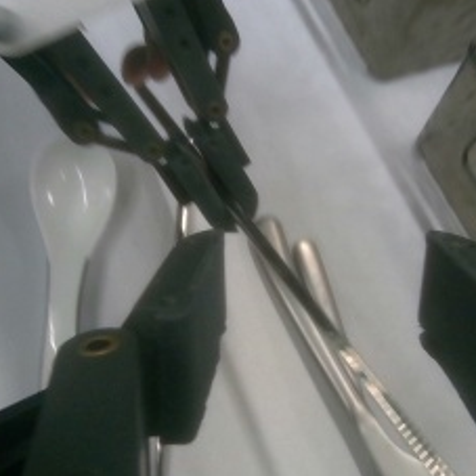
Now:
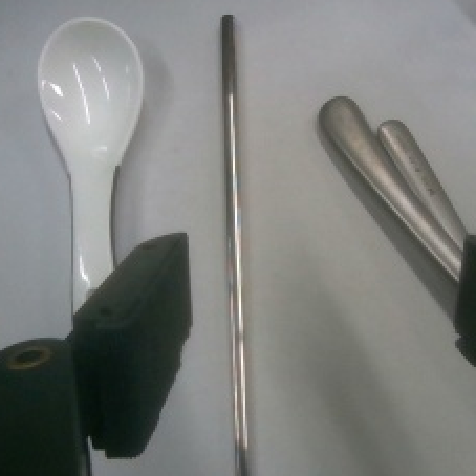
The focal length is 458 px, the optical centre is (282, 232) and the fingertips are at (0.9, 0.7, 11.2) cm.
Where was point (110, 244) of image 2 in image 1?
[75, 318]
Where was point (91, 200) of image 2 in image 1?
[64, 282]
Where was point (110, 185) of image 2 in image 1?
[80, 272]
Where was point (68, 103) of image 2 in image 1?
[53, 203]
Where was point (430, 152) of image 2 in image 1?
[331, 267]
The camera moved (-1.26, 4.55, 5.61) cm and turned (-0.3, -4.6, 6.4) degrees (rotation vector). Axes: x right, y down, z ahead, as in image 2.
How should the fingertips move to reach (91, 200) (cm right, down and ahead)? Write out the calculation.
Same point in image 1: (64, 282)
Lens distortion: small
Without the rotation = (64, 282) rotated by (0.3, 4.6, -6.4) degrees = (114, 299)
Parallax in y = 299 - 200 = 99 px
Pixels from centre = 299 - 232 = 67 px
Depth = (focal length * move down - pixels from centre * move ahead) / parallax = (458 * 4.55 - 67 * 5.61) / 99 = (2083.9 - 375.87) / 99 = 1708.03 / 99 = 17.3 cm
Right of the camera = (x - centre x) * depth / focal length = (91 - 282) * 17.3 / 458 = -7.2 cm
Down from the camera = (y - centre y) * depth / focal length = (200 - 232) * 17.3 / 458 = -1.2 cm
Offset = (right, down, depth) - fingertips = (-7.2, -1.2, 17.3) - (0.9, 0.7, 11.2) = (-8.1, -1.9, 6.1) cm
Would the fingertips close on that exact spot? no
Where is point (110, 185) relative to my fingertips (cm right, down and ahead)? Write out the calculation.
Same point in image 1: (80, 272)
Lens distortion: small
Without the rotation = (80, 272) rotated by (0.3, 4.6, -6.4) degrees = (128, 288)
Parallax in y = 288 - 185 = 103 px
Pixels from centre = 288 - 232 = 56 px
Depth = (focal length * move down - pixels from centre * move ahead) / parallax = (458 * 4.55 - 56 * 5.61) / 103 = (2083.9 - 314.16) / 103 = 1769.74 / 103 = 17.2 cm
Right of the camera = (x - centre x) * depth / focal length = (110 - 282) * 17.2 / 458 = -6.5 cm
Down from the camera = (y - centre y) * depth / focal length = (185 - 232) * 17.2 / 458 = -1.8 cm
Offset = (right, down, depth) - fingertips = (-6.5, -1.8, 17.2) - (0.9, 0.7, 11.2) = (-7.4, -2.5, 6.0) cm
Would the fingertips close on that exact spot? no
